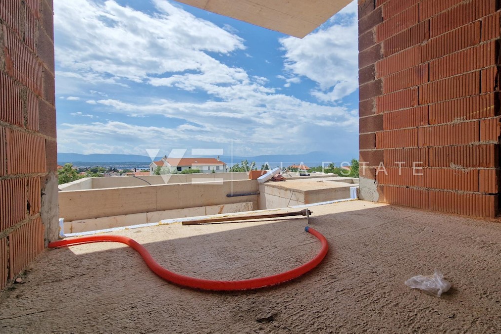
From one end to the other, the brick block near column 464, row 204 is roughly 0.5 metres.
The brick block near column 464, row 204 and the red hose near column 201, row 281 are 1.9 metres apart.
